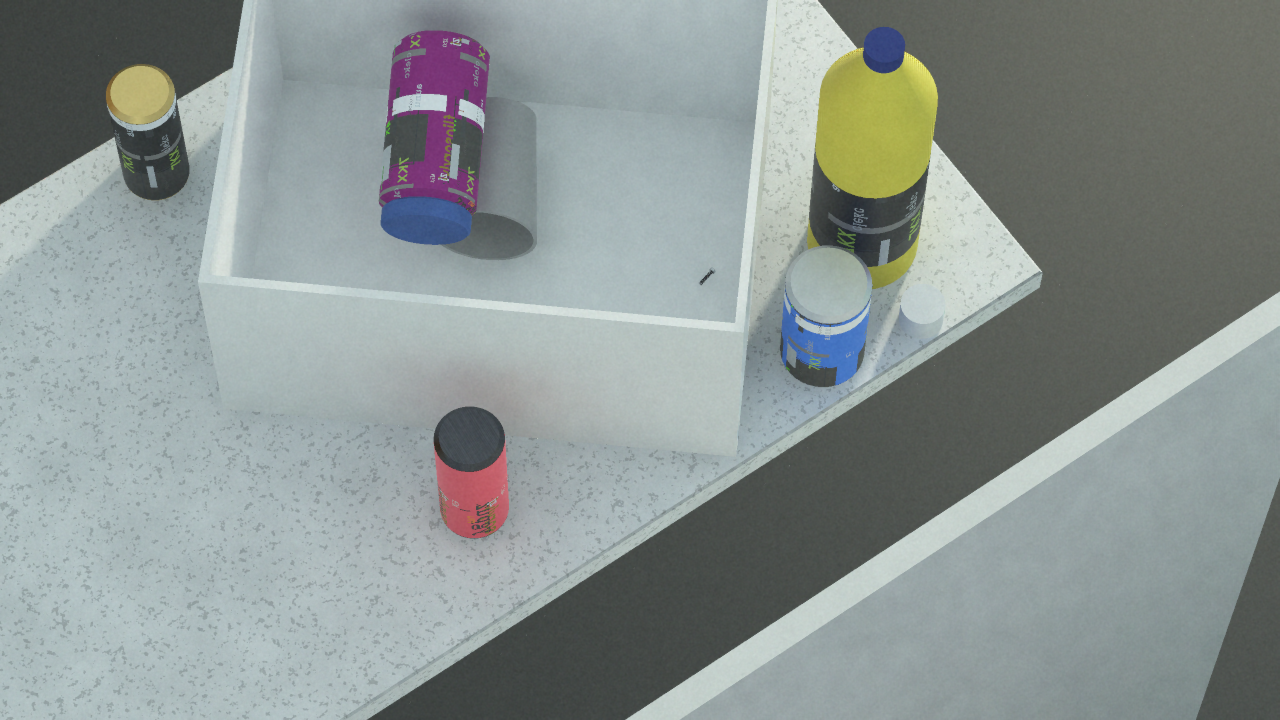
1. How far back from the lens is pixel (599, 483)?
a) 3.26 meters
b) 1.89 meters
a) 3.26 meters
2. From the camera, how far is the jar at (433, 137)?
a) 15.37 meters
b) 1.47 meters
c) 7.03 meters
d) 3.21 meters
d) 3.21 meters
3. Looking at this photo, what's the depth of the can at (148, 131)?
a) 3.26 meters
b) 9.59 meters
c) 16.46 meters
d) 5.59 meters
a) 3.26 meters
